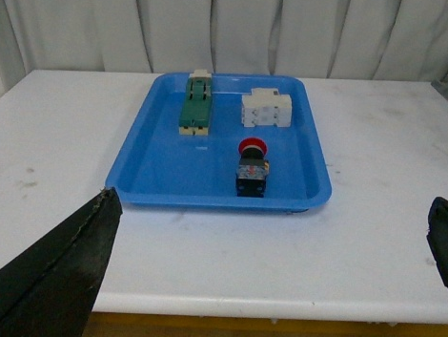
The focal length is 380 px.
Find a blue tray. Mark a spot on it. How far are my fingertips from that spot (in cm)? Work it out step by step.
Where the fingertips would meet: pixel (266, 193), depth ≈ 10.2 cm
Blue tray: pixel (164, 167), depth ≈ 51.6 cm
Forward = object depth − fingertip depth = 51.6 − 10.2 = 41.4 cm
Right of the fingertips ≈ -10.2 cm
Down from the fingertips ≈ 5.2 cm
Total distance = √(forward² + right² + down²) = √(41.4² + (-10.2)² + 5.2²) = 43.0 cm
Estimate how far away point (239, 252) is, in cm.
40.2
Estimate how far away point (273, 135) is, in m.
0.587
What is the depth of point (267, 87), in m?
0.685
